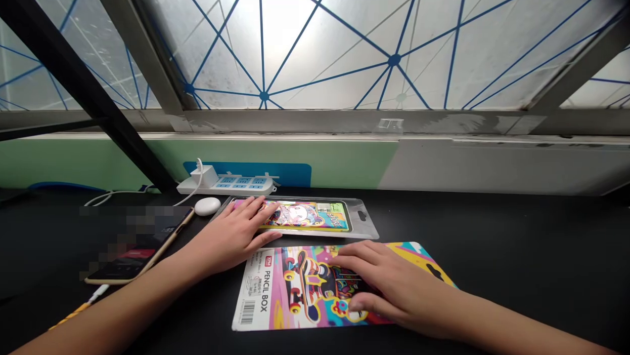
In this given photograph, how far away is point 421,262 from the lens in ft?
0.88

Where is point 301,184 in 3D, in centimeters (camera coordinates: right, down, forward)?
(-3.9, 2.5, 45.1)

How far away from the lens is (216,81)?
0.32 meters

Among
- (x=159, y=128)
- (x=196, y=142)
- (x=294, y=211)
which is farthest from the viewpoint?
(x=159, y=128)

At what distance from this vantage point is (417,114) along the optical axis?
16.01 inches

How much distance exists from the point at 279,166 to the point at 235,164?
117 millimetres

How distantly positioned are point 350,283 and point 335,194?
254 mm

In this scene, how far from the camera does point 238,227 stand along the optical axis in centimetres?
22.6

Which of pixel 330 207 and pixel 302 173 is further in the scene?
pixel 302 173

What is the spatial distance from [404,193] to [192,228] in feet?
1.65

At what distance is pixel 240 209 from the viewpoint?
27.6 centimetres

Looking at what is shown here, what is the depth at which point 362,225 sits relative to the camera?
0.29m

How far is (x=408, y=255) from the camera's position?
11.00 inches

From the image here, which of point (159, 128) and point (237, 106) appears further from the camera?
point (159, 128)

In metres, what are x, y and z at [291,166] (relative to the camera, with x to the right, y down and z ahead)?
(-0.064, -0.038, 0.417)

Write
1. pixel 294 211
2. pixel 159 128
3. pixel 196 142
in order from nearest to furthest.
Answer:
pixel 294 211 → pixel 196 142 → pixel 159 128

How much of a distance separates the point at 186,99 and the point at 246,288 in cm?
50.8

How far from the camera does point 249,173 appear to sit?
42.1 centimetres

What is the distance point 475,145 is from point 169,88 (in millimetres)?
687

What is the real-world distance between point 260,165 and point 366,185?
0.946 feet

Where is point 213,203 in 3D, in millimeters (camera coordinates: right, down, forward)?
(-222, 75, 322)

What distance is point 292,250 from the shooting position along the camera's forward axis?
0.26m

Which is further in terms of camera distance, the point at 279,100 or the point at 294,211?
the point at 279,100
